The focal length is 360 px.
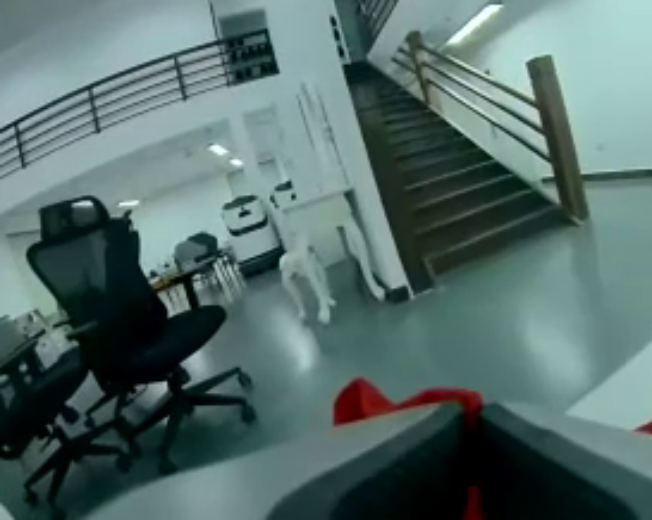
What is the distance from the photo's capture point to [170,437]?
1502 millimetres

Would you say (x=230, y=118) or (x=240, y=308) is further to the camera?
(x=230, y=118)

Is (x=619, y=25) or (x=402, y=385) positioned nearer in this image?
(x=402, y=385)

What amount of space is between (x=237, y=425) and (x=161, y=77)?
18.405 feet

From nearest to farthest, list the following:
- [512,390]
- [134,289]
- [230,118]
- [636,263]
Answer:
[512,390]
[636,263]
[134,289]
[230,118]

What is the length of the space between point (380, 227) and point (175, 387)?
133.3 centimetres

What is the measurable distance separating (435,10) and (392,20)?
76.1cm

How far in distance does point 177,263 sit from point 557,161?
461.1 cm

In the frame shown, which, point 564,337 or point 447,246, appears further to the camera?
point 447,246

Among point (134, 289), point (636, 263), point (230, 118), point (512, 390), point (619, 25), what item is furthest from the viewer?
point (230, 118)

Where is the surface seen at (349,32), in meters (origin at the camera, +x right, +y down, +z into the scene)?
(0.201, -4.477, 6.536)

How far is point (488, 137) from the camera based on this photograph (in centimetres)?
358.2

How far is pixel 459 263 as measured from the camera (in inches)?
91.12

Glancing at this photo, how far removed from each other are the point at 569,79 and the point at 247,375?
13.656ft

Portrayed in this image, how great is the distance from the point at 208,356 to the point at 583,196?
2.98 metres

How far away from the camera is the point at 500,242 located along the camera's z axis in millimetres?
2330

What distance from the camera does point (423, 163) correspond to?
316.5 cm

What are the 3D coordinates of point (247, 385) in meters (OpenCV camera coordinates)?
(-0.424, 0.638, 1.930)

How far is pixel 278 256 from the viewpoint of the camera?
527.3 cm

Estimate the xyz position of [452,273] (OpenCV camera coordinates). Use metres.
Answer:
(0.826, 0.096, 2.312)

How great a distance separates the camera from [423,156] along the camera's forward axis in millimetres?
3257

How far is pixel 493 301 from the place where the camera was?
169.5 centimetres

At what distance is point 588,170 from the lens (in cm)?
331.7
